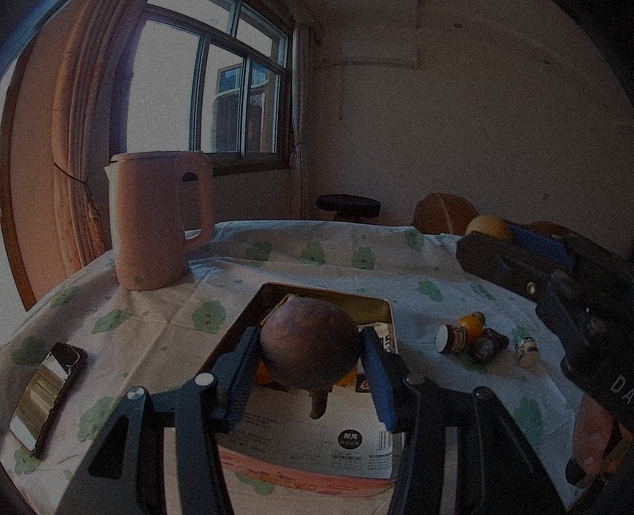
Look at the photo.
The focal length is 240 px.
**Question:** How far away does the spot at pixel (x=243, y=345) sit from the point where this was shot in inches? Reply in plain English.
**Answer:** Its depth is about 3.9 in.

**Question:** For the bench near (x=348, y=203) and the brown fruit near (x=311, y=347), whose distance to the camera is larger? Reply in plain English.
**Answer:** The bench, I'd say.

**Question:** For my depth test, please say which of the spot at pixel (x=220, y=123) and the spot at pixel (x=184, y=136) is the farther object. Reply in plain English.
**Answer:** The spot at pixel (x=220, y=123), by depth.

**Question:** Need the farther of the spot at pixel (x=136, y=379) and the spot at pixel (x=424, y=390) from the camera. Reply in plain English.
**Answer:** My answer is the spot at pixel (x=136, y=379).

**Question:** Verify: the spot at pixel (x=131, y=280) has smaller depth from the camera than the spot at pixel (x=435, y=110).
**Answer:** Yep.

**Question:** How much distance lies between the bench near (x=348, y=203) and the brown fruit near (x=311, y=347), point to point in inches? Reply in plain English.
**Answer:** Best guess: 80.4 in.

